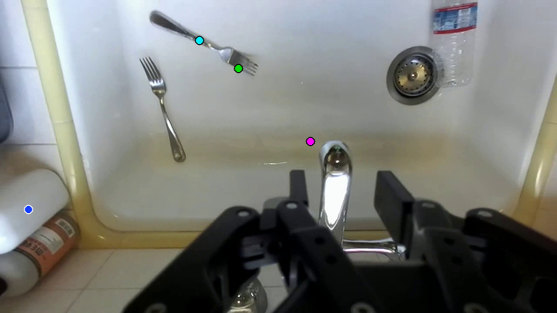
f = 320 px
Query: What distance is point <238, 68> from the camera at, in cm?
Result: 60.7 centimeters
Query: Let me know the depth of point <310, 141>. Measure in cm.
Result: 66.5 centimeters
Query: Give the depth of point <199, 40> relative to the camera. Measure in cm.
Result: 58.8 centimeters
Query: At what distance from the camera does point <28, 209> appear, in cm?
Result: 43.6 centimeters
